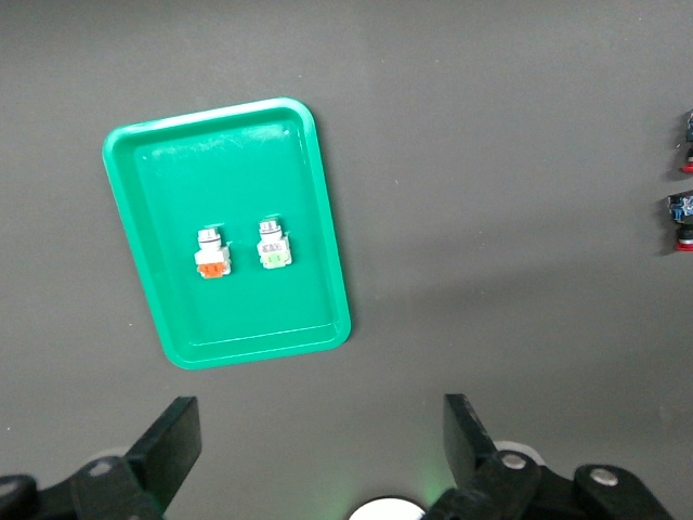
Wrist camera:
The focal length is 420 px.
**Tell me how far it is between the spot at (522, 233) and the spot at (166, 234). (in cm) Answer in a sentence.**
The direct distance between the spot at (522, 233) and the spot at (166, 234) works out to 48.2 cm.

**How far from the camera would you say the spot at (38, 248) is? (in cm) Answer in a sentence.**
From the viewpoint of this photo, the spot at (38, 248) is 57.2 cm away.

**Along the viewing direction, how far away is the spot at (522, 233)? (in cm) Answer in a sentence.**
The camera is separated from the spot at (522, 233) by 56.7 cm.

